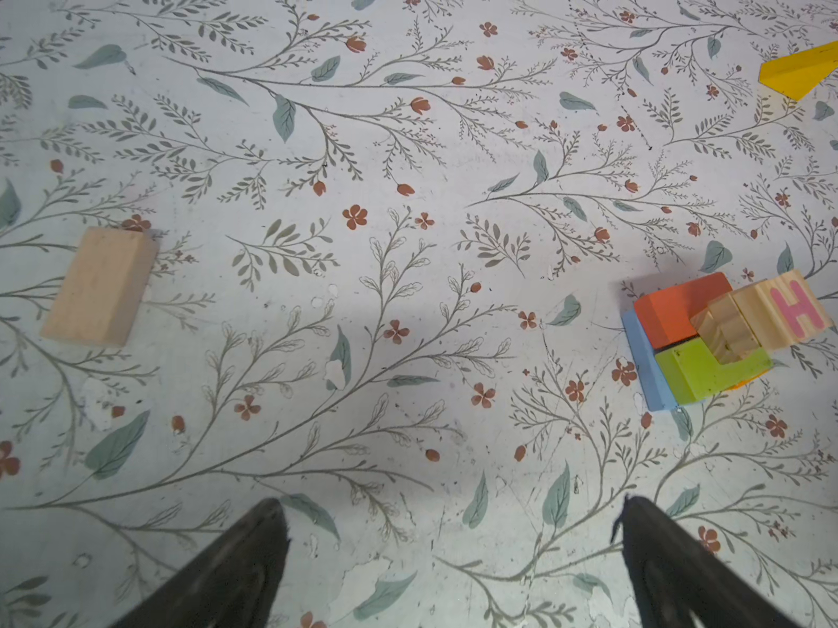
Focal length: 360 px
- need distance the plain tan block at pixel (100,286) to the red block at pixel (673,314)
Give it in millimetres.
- 315 millimetres.
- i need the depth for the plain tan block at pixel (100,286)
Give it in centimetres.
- 18.6 centimetres.
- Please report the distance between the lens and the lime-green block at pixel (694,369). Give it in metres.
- 0.201 metres.
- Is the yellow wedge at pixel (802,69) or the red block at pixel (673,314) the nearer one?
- The red block.
